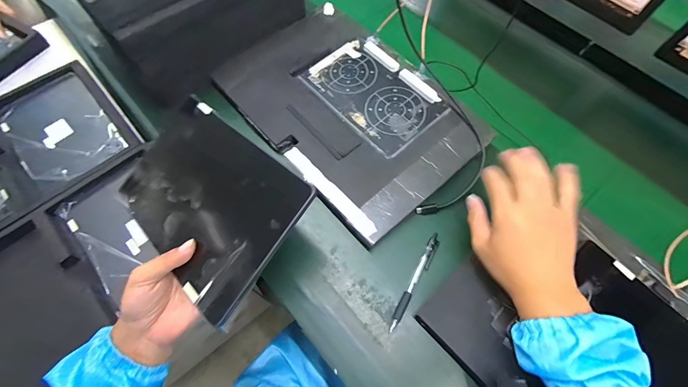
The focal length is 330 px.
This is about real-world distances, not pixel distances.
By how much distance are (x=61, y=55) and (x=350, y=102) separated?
2.367 ft

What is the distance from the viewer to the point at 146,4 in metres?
0.406

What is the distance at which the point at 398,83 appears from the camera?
0.515 metres

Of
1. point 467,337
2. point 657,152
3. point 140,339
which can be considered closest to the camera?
point 140,339

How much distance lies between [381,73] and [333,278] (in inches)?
12.94

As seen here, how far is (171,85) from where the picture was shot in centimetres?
49.0

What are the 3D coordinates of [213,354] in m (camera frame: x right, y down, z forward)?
(-0.374, 0.463, 0.934)

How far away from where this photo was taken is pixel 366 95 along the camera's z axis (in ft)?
1.677

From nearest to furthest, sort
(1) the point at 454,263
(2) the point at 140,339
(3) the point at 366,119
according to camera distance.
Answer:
(2) the point at 140,339, (1) the point at 454,263, (3) the point at 366,119

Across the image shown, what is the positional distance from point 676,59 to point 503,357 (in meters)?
0.565

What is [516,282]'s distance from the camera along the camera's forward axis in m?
0.337

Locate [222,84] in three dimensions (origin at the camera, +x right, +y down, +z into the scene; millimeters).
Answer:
(-189, -170, 506)

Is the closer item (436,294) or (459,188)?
(436,294)

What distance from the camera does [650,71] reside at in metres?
0.562

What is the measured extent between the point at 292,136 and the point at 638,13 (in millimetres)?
594

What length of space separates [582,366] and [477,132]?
316mm

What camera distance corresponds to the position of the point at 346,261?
43.4cm

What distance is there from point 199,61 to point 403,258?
1.376 feet

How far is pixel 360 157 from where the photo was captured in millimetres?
467

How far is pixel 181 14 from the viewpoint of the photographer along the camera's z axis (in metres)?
0.434

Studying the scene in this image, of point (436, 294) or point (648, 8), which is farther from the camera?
point (648, 8)

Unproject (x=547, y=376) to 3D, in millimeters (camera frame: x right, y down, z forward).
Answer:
(183, 164, 292)

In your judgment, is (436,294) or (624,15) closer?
(436,294)
